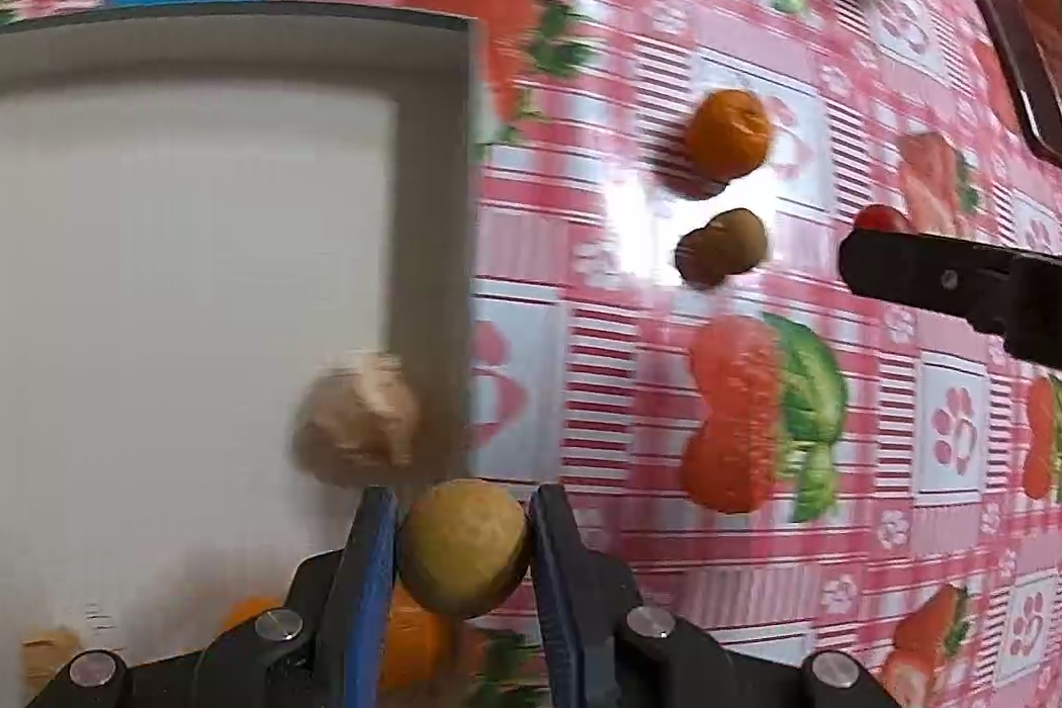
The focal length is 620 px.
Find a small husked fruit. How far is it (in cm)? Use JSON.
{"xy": [48, 655], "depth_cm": 14.7}
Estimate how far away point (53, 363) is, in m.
0.180
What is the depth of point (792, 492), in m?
0.217
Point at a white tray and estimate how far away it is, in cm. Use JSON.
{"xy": [152, 288], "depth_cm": 18.9}
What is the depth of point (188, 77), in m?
0.198
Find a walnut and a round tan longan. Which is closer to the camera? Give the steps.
Walnut: pixel (357, 420), depth ~ 17.3 cm
Round tan longan: pixel (464, 559), depth ~ 9.9 cm
Comparison: 9.9 < 17.3
Closer to the camera: round tan longan
